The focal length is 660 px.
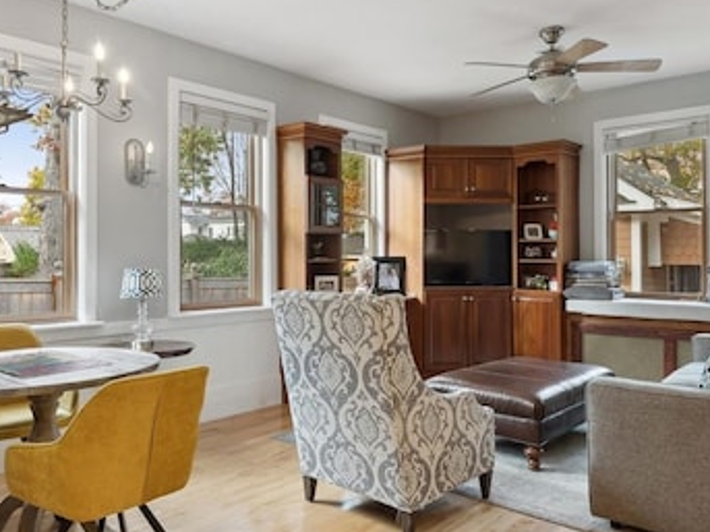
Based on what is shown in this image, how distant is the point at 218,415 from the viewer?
15.6ft

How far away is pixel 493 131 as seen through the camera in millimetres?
6904

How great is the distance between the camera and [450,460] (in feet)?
9.78

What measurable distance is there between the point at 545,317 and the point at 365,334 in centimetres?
364

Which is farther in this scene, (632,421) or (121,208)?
(121,208)

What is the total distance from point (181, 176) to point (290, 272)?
1136mm

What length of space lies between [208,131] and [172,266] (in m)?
1.08

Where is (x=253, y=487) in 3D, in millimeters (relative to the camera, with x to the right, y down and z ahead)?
(-527, 1130, 3386)

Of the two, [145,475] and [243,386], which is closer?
[145,475]

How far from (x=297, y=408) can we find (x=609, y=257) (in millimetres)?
4065

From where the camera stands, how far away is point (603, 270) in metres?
5.76

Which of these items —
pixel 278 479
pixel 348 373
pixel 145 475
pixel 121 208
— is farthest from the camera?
pixel 121 208

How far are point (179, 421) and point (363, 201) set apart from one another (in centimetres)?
452

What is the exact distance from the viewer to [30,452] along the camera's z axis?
6.62 feet

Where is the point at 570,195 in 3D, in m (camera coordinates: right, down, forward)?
(1.96, -0.65, 6.17)

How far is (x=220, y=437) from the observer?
14.0 ft

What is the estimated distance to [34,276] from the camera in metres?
3.85

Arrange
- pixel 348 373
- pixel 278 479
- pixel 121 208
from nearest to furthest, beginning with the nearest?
pixel 348 373 → pixel 278 479 → pixel 121 208

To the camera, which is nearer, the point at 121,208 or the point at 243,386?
the point at 121,208

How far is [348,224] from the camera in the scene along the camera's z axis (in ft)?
20.6

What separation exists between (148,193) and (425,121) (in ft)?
12.1

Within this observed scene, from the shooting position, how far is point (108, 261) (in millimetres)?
4101

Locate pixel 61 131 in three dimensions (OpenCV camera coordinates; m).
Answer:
(-1.81, -0.83, 3.93)
